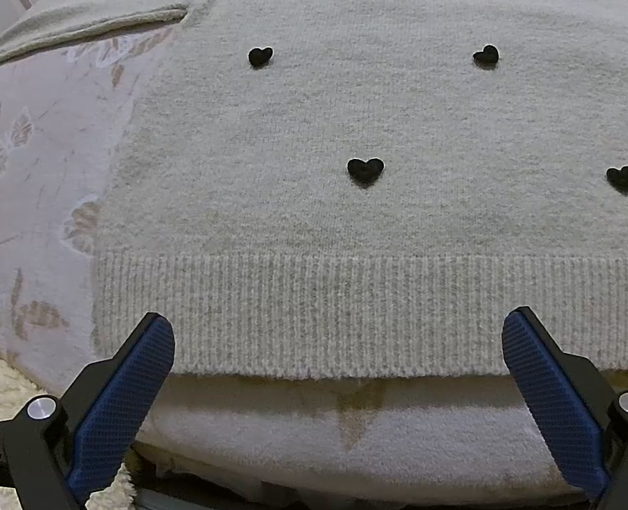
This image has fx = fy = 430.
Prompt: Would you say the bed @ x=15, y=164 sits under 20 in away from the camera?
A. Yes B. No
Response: A.

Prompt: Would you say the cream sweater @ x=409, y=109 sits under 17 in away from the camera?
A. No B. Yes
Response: B.

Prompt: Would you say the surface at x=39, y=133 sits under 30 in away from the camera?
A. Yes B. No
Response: A.

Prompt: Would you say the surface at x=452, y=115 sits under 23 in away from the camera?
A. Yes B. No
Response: A.

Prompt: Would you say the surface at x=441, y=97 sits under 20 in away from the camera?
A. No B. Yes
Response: B.

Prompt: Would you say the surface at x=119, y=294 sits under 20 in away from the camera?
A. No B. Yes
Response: B.

